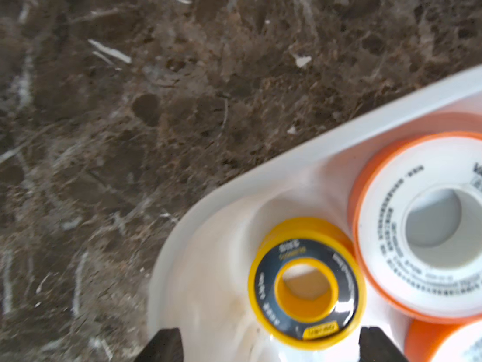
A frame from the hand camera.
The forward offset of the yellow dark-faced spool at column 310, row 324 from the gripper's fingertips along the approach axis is 3.0 centimeters.
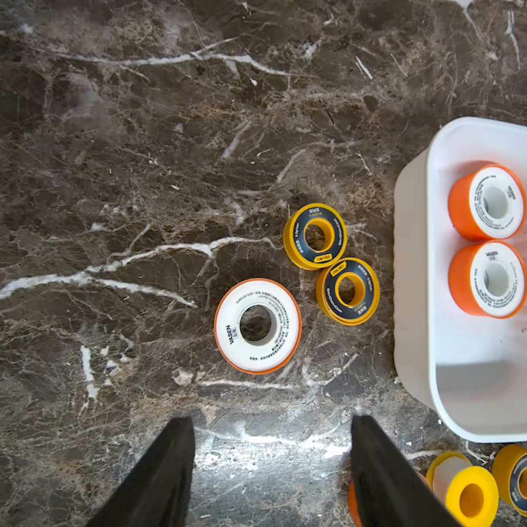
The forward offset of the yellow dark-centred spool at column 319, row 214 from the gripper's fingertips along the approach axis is 19.2 centimeters.
